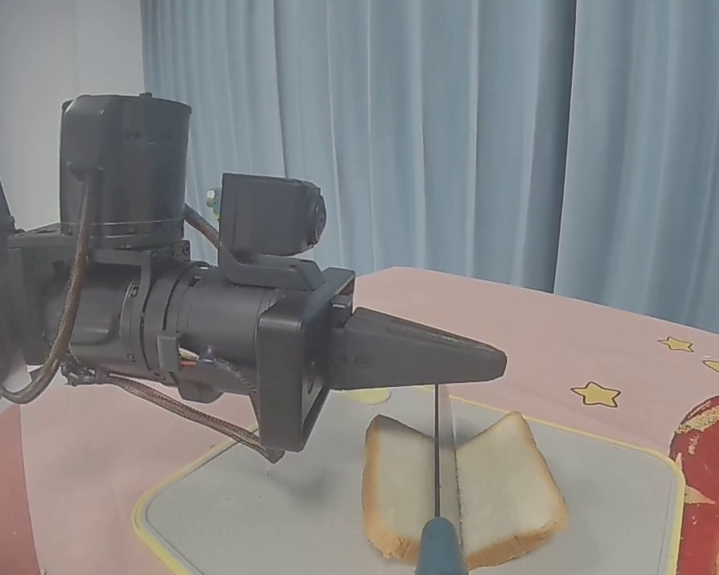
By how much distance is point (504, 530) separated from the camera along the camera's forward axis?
14.4 centimetres

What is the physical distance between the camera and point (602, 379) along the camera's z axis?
0.284 meters

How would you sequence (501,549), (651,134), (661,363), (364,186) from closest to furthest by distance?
(501,549), (661,363), (651,134), (364,186)

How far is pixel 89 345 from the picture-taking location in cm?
17.3

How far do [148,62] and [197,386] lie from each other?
3.453m

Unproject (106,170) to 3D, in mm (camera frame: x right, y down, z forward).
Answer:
(-99, -49, 159)

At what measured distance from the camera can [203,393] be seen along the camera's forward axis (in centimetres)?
17.5

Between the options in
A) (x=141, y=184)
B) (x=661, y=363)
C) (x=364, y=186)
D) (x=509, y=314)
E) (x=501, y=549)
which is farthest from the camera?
(x=364, y=186)

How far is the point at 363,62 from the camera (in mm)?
1369

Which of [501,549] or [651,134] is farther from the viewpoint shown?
[651,134]

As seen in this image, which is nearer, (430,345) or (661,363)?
(430,345)

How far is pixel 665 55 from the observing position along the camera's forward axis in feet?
2.292

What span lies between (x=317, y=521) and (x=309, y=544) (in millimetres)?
14

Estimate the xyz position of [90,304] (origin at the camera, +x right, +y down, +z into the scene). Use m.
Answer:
(-0.117, 0.002, 0.173)

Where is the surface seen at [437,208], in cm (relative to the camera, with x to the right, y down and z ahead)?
(22.7, -24.2, 125.9)

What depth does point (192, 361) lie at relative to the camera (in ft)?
0.539

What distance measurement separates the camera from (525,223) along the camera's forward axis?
998 millimetres

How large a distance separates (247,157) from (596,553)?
2119mm

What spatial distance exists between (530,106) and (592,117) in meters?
0.154

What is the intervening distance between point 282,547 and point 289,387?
89 millimetres

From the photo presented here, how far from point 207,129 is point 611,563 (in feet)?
8.361

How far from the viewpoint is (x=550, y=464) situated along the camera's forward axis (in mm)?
195

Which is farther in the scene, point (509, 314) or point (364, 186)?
point (364, 186)
